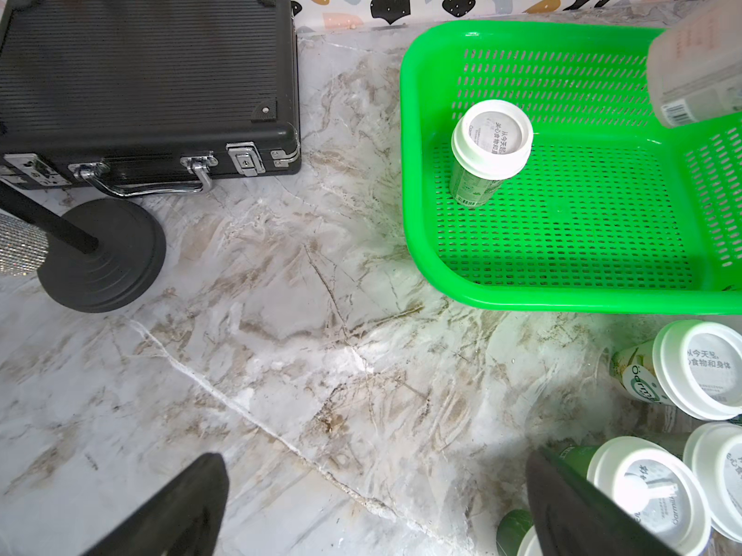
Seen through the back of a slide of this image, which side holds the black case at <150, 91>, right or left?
Right
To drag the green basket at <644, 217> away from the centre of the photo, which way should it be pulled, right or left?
Right
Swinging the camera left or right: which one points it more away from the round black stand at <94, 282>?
Right
